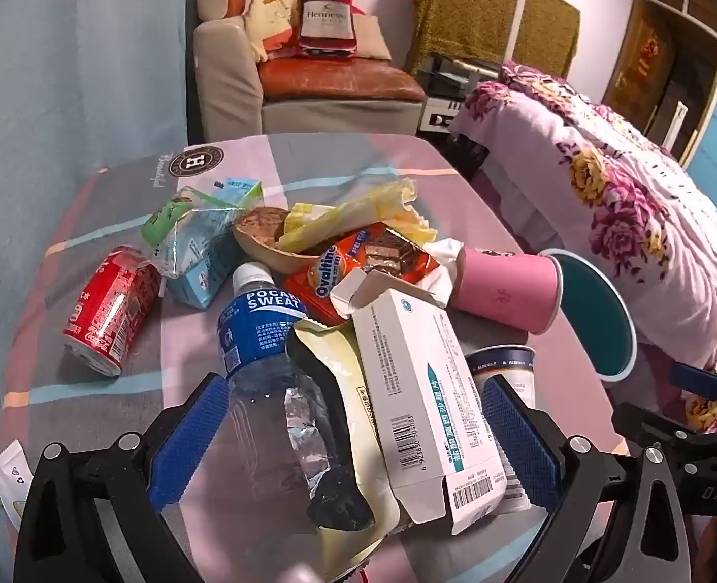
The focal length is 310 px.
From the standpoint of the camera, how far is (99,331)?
160mm

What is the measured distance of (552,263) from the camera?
226 mm

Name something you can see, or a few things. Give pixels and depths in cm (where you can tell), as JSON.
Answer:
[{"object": "white medicine box", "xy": [422, 394], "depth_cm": 14.0}, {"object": "torn foil pouch", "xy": [346, 419], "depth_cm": 13.4}, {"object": "red cola can", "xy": [107, 312], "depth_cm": 17.0}, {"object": "small white sachet", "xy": [6, 470]}, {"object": "orange Ovaltine wrapper", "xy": [363, 263]}, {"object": "Pocari Sweat bottle", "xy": [260, 328], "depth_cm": 16.4}]

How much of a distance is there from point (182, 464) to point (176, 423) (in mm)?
12

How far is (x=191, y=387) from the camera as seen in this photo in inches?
7.72

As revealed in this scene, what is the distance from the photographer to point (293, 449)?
0.128m

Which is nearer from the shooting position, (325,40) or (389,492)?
(389,492)

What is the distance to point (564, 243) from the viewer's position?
53.9 centimetres

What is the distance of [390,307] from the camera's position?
17.0cm

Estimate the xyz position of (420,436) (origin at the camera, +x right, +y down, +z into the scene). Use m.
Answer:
(0.029, 0.066, 0.129)

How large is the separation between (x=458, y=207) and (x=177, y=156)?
0.407 m

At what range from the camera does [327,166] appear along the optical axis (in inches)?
15.15

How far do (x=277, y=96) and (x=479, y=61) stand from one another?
1.240 meters

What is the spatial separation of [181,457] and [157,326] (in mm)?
193

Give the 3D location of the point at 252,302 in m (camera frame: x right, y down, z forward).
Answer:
(-0.062, 0.006, 0.175)

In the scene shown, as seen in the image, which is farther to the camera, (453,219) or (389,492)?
(453,219)

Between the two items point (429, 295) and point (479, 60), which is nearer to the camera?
point (429, 295)

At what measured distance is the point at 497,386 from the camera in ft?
0.315
